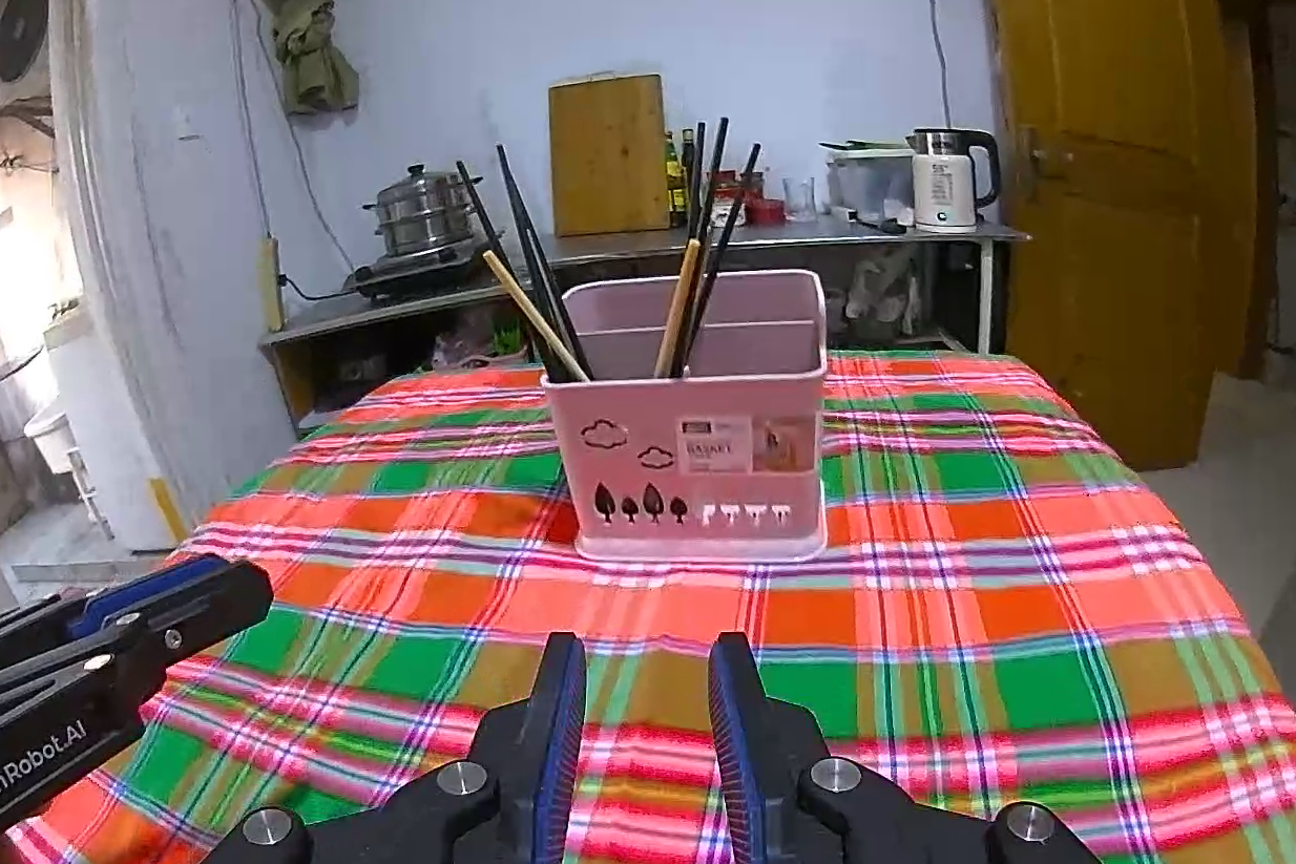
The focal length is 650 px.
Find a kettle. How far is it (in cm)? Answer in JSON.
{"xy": [946, 196], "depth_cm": 119.7}
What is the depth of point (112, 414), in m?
1.285
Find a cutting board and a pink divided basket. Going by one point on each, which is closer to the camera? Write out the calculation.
Cutting board: at (602, 125), depth ~ 154.7 cm
Pink divided basket: at (701, 466), depth ~ 34.0 cm
Depths: 34.0 < 154.7
Closer: pink divided basket
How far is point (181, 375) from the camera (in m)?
1.157
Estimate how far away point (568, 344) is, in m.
0.355
